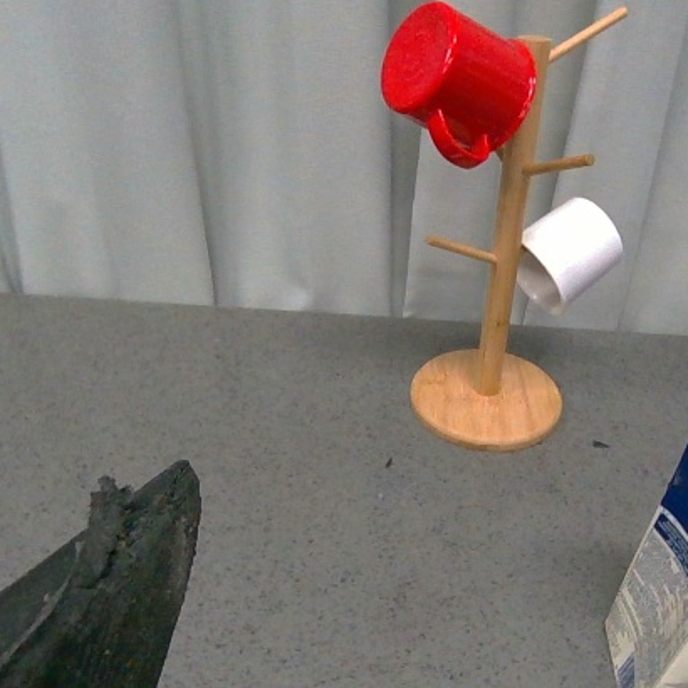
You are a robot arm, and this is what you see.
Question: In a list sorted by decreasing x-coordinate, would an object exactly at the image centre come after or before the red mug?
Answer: after

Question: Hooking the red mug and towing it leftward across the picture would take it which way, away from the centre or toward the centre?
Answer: toward the centre

